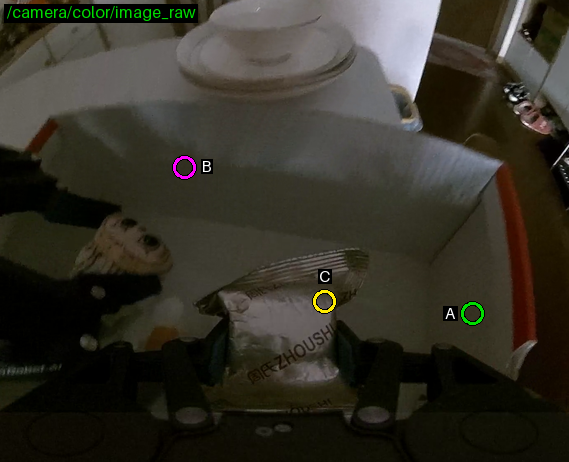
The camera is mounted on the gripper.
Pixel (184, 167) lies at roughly 18.5cm from the camera.
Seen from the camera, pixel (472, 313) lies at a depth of 12.7cm.
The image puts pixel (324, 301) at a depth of 12.8cm.
